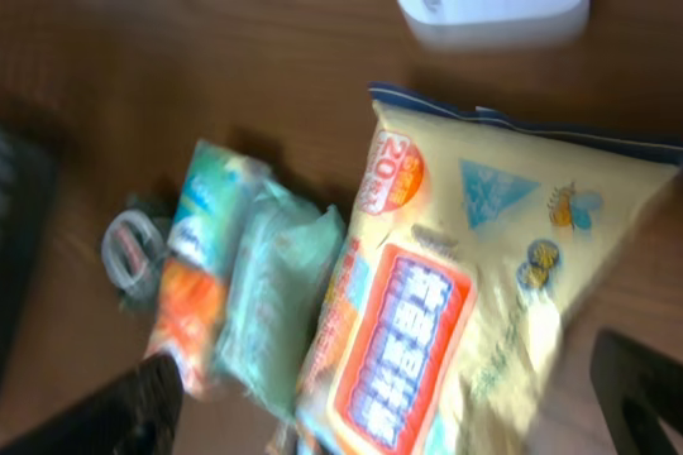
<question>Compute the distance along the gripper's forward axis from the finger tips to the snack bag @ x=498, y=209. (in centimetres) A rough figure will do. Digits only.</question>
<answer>7</answer>
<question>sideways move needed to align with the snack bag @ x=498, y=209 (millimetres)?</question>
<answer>right 47</answer>
